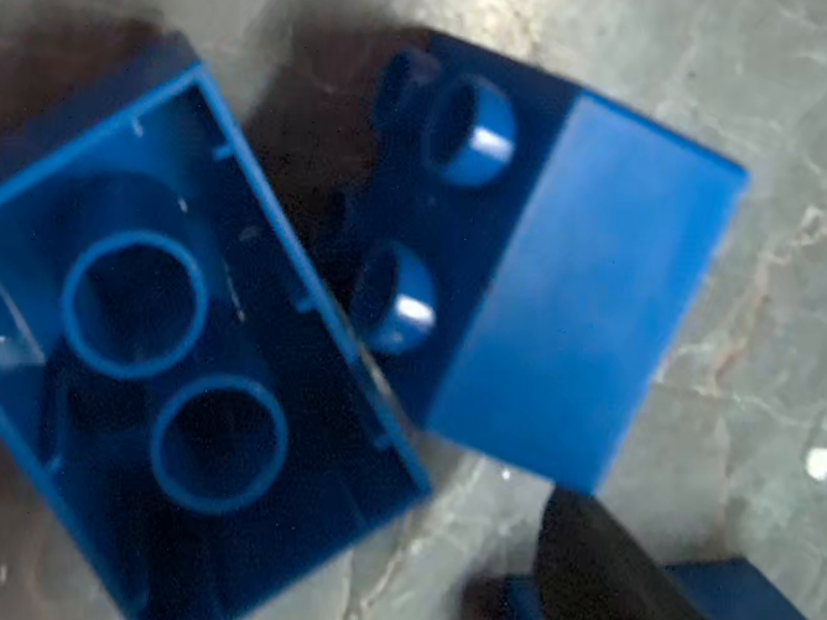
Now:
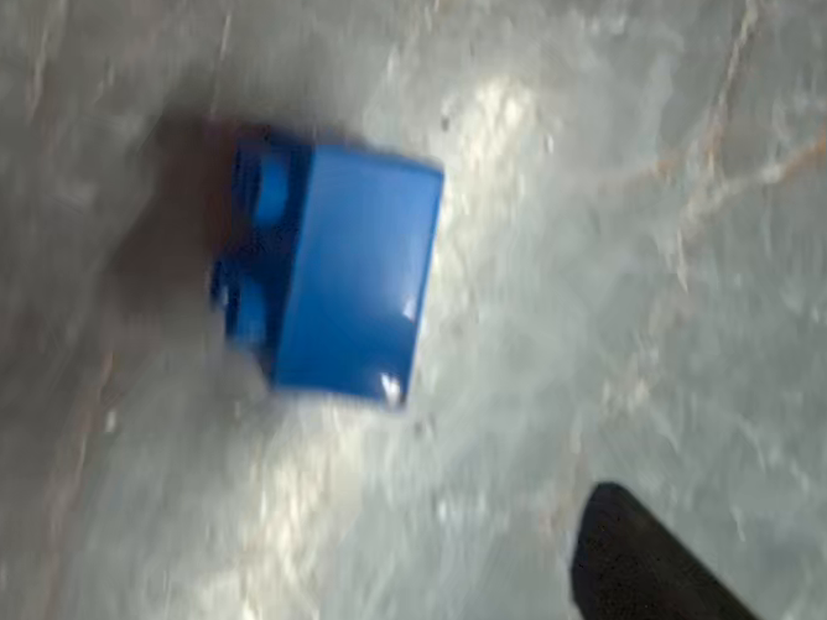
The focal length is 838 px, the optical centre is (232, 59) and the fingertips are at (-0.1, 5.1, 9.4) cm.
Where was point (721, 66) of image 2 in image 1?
out of view
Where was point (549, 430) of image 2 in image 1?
[729, 260]
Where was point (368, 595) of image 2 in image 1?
[476, 456]
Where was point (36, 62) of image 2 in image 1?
out of view
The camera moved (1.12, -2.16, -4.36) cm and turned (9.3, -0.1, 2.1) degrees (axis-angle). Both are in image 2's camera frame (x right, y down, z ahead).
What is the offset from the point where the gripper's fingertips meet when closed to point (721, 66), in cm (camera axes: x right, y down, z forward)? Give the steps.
In image 1: out of view, so can't triangulate
Depth by eye ≈ 15.5 cm
Right of the camera = (x - centre x) * depth / focal length = (721 - 232) * 15.5 / 838 = 9.0 cm
Down from the camera = (y - centre y) * depth / focal length = (66 - 59) * 15.5 / 838 = 0.1 cm
From the fingertips = (right, down, depth) - fingertips = (9.0, 0.1, 15.5) - (-0.1, 5.1, 9.4) = (9.1, -5.0, 6.1) cm
Between the fingers? no
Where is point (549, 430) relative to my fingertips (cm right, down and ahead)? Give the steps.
In image 1: (729, 260)
Lens distortion: small
Corrected for the turn = (729, 260) rotated by (-9.3, 0.1, -2.1) degrees = (767, 391)
Parallax in x = 767 - 549 = 218 px
Pixels from centre = 767 - 232 = 535 px
Depth = (focal length * move right - pixels from centre * move ahead) / parallax = (838 * 1.12 - 535 * (-4.36)) / 218 = (938.56 - (-2332.6)) / 218 = 3271.16 / 218 = 15.0 cm
Right of the camera ≈ 5.7 cm
Down from the camera ≈ 6.2 cm
From the fingertips = (right, down, depth) - fingertips = (5.7, 6.2, 15.0) - (-0.1, 5.1, 9.4) = (5.8, 1.1, 5.6) cm
Between the fingers? no
